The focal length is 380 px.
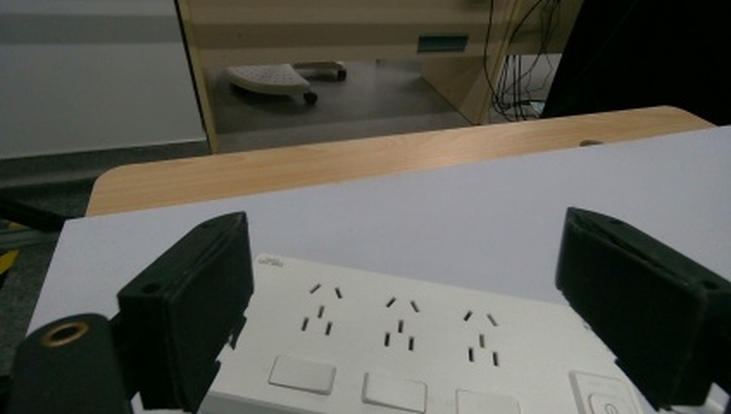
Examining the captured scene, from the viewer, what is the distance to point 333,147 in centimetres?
41.2

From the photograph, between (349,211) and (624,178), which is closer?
(349,211)

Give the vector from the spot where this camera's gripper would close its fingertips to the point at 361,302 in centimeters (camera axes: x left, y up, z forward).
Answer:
(1.2, -4.6, 9.8)

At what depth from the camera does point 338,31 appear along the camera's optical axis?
4.182ft

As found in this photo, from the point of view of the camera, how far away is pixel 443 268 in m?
0.270

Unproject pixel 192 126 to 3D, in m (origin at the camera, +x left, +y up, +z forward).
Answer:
(0.598, 0.278, 1.284)

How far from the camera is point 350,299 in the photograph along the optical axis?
213mm

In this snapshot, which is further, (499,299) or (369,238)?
(369,238)

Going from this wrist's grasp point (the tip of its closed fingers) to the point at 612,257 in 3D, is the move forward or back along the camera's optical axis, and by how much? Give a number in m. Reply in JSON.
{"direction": "back", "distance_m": 0.036}

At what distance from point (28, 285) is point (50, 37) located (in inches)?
26.24

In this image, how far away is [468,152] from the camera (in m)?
0.429

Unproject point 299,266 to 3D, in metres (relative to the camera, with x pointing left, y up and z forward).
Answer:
(0.040, -0.036, 0.227)

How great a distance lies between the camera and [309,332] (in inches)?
7.67

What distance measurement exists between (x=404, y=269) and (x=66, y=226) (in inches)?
9.55

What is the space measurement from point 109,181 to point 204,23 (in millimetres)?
977

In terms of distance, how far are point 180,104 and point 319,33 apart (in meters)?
0.519

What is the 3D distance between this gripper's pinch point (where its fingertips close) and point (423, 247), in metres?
0.175

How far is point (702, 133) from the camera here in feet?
1.564

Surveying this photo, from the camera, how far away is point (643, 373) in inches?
2.84

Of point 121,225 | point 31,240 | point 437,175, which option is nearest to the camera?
point 121,225

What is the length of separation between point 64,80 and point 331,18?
2.698 feet

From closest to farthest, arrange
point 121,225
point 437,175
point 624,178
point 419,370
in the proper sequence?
point 419,370, point 121,225, point 437,175, point 624,178

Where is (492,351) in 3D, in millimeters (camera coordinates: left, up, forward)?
(-66, -76, 196)

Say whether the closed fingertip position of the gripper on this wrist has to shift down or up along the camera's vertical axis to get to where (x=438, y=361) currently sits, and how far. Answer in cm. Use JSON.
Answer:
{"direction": "down", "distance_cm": 7.1}

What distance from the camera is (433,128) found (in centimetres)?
169.4

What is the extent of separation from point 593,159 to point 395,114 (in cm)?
141.1

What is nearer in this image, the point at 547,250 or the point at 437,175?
the point at 547,250
